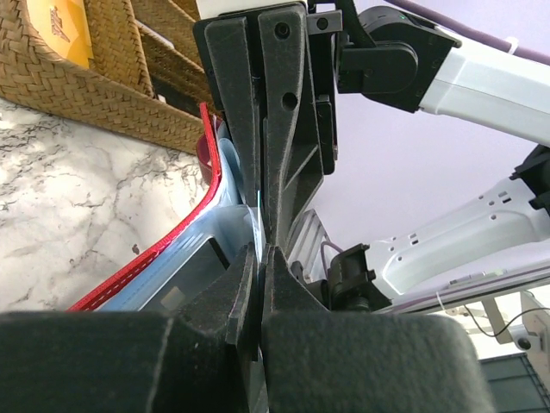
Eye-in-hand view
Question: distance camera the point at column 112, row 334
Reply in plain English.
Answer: Close to 3.2 cm.

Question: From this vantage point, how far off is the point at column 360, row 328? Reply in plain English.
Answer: Depth: 3.2 cm.

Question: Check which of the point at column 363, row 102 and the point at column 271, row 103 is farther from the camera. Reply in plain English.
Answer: The point at column 363, row 102 is further.

